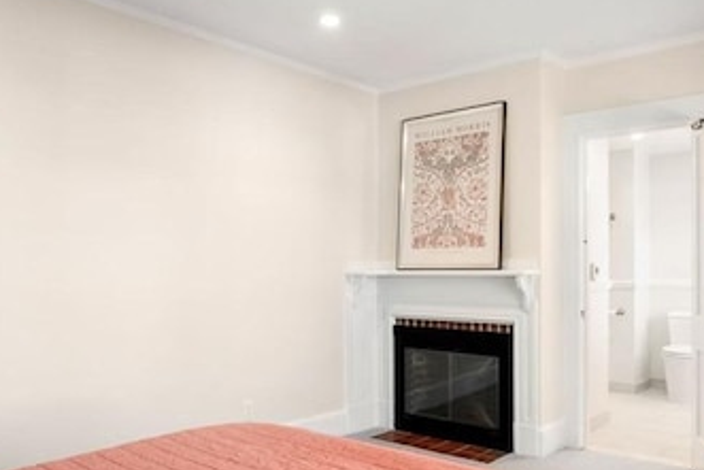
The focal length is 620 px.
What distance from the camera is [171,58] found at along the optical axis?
142 inches

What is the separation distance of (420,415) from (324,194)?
179 centimetres

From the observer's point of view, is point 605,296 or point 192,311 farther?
point 605,296

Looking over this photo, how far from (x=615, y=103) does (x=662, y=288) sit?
3.29 meters

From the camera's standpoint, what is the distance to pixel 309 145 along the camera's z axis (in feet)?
14.4

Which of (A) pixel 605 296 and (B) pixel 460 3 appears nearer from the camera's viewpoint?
(B) pixel 460 3

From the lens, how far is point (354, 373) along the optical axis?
4.58m

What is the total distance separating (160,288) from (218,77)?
132 cm

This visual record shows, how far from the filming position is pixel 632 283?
6.40m

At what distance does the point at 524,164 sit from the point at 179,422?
270 cm

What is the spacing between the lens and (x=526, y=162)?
4128mm

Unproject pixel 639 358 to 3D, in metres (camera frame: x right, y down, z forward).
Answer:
(2.99, 1.29, 6.32)

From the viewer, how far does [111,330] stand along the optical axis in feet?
10.6

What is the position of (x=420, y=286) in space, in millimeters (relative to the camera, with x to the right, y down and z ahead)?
(513, 394, 4626)

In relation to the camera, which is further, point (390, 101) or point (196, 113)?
point (390, 101)

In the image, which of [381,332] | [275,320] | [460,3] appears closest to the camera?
[460,3]

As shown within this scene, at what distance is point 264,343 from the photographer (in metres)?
3.97

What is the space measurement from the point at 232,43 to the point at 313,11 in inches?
26.3

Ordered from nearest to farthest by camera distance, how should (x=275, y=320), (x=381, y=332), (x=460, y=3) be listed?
(x=460, y=3) < (x=275, y=320) < (x=381, y=332)

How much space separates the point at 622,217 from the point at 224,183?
14.7ft

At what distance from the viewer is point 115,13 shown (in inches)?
133

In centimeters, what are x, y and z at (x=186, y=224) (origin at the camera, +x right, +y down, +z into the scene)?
(-95, -5, 359)

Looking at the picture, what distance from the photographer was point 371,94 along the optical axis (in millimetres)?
4910
